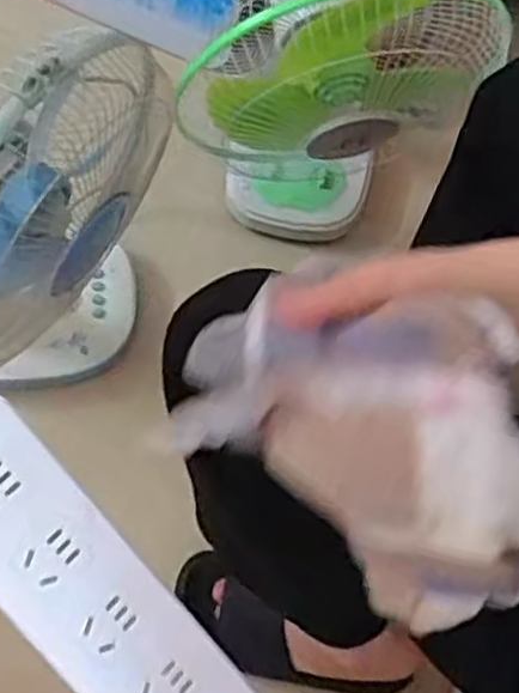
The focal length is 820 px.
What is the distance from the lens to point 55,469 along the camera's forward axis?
0.37 meters

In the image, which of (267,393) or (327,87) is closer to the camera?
(267,393)

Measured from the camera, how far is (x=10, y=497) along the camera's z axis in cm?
36.5

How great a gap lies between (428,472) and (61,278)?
455 mm

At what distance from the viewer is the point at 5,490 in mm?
364

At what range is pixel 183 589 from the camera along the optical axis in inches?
35.71

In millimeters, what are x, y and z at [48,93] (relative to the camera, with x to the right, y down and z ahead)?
(-148, -177, 553)

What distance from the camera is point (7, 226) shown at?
26.11 inches

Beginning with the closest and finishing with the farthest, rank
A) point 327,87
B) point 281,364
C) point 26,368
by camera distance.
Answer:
point 281,364
point 327,87
point 26,368

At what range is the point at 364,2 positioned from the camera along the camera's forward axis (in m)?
0.66

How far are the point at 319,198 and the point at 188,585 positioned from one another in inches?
18.98

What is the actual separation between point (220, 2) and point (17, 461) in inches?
34.22

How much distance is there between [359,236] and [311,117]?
0.25 meters

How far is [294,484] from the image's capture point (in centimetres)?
36.8

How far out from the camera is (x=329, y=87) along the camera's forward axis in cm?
80.6

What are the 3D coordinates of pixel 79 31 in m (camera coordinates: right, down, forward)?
(-0.272, -0.475, 1.190)

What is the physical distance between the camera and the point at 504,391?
0.37 m

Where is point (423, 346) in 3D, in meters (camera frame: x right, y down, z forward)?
(0.071, -0.001, 0.362)

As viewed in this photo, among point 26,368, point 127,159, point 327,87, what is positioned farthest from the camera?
point 26,368

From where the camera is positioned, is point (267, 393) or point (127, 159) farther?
point (127, 159)

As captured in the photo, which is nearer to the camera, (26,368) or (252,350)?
(252,350)

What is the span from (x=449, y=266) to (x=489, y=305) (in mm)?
31

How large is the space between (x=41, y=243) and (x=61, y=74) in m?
0.18
